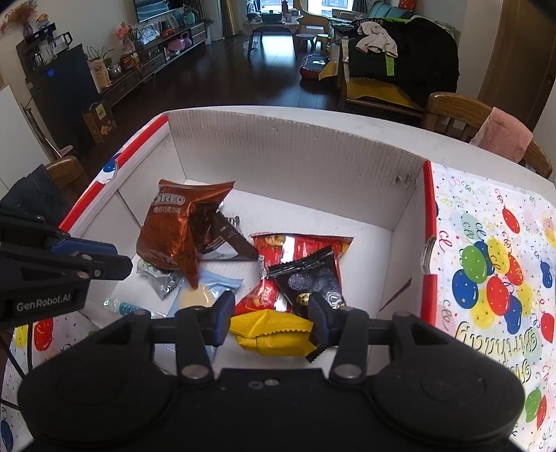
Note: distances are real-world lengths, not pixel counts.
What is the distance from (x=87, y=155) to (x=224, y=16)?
3436mm

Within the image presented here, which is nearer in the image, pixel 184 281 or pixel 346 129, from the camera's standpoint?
pixel 184 281

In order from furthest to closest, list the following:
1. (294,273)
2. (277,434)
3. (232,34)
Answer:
1. (232,34)
2. (294,273)
3. (277,434)

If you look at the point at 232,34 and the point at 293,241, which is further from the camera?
the point at 232,34

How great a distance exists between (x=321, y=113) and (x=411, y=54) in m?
1.430

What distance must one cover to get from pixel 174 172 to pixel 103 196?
11.6 centimetres

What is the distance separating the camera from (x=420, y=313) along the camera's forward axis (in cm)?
12.6

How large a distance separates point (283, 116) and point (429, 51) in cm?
154.6

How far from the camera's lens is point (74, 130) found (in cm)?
150.6

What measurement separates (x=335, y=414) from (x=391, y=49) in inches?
71.43

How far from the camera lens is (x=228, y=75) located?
7.623 ft

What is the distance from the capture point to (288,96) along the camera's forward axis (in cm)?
195.9

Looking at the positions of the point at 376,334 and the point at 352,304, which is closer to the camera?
the point at 376,334

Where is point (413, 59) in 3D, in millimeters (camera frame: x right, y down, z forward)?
(894, -1126, 1183)

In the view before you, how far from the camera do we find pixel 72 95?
134.1 cm

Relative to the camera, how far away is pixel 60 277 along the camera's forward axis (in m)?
0.087

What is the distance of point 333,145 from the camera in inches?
8.73

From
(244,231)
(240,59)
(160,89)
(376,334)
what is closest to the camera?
(376,334)

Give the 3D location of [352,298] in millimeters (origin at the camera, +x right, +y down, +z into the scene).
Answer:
(77, 59, 235)

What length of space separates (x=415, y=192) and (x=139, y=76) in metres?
2.900

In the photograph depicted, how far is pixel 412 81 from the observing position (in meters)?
1.298

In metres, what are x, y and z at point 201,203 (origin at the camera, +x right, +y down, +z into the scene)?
(-0.061, -0.028, 0.215)

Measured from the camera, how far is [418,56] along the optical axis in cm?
115.2
